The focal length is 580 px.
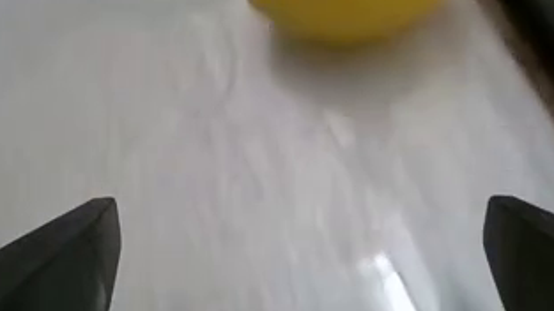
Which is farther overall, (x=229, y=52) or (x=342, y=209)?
(x=229, y=52)

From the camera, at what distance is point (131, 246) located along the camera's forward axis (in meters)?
0.179

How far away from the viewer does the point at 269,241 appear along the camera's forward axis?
0.173m

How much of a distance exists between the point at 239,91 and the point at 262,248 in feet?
0.181

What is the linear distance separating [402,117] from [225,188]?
59mm

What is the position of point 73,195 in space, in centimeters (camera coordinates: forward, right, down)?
(19.0, -6.8, 1.3)

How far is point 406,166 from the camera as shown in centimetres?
17.5

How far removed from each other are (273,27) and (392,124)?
0.056 meters

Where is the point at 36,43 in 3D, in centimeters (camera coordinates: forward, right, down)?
(22.0, -9.5, -4.4)

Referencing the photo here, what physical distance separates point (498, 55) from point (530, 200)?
48mm

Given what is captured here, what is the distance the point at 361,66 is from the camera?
0.191 meters

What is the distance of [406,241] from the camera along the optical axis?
166mm

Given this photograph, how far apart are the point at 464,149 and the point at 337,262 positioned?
51mm

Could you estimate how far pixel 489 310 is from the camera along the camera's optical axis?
155 millimetres

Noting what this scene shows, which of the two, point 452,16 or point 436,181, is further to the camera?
point 452,16

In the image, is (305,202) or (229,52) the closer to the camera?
(305,202)

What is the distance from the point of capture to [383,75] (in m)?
0.188

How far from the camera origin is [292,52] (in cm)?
19.8

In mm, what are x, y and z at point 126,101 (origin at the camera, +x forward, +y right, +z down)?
(202, -53, -19)

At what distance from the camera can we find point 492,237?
108 mm
